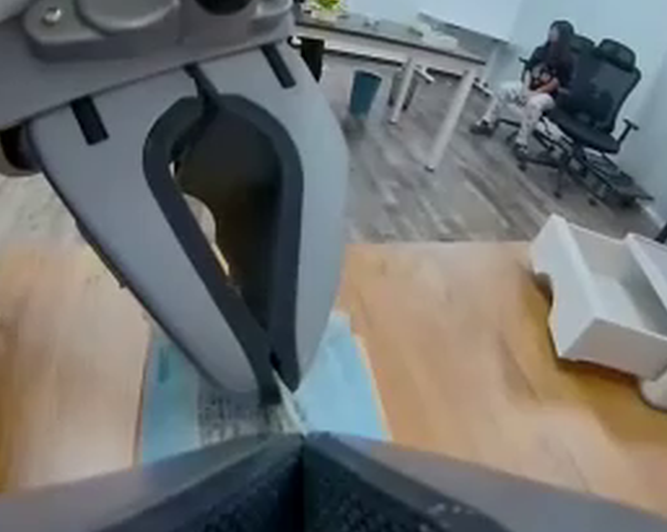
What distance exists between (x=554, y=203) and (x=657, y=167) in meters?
1.258

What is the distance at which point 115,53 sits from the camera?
100mm

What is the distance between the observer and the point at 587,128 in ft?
8.794

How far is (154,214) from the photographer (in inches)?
4.36

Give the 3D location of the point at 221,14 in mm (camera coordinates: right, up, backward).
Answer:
(-35, 81, -107)

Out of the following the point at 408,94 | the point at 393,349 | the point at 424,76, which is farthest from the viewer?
the point at 424,76

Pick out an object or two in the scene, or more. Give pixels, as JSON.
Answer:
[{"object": "packet", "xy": [336, 380]}]

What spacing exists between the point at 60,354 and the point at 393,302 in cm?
28.9

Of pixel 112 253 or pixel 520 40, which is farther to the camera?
pixel 520 40

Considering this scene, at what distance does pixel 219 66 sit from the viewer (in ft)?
0.390

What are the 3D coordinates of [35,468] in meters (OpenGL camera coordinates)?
(-0.177, -0.127, -0.186)

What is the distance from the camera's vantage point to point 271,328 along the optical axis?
0.125m

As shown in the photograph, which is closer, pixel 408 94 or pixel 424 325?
pixel 424 325

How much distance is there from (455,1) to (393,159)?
2944 millimetres

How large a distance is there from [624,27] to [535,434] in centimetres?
434.2

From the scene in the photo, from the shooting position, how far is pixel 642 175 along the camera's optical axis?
2.924 meters

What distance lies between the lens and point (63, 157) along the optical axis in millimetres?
99

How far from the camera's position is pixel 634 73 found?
7.972 feet
